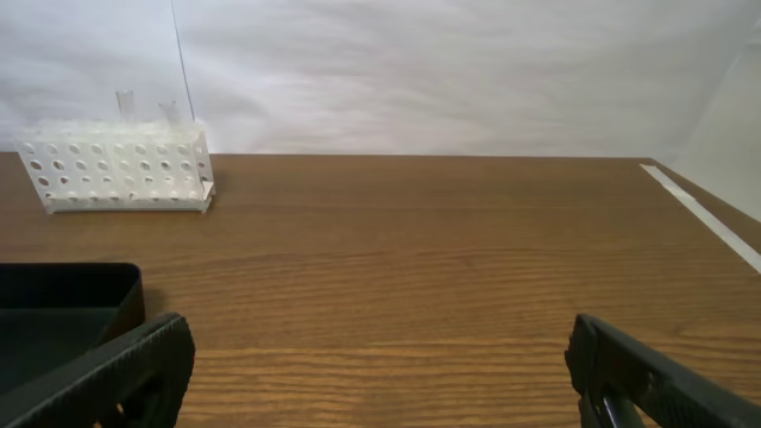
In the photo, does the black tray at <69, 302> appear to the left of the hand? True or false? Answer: true
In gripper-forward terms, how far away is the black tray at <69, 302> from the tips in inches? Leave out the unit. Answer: 5.6
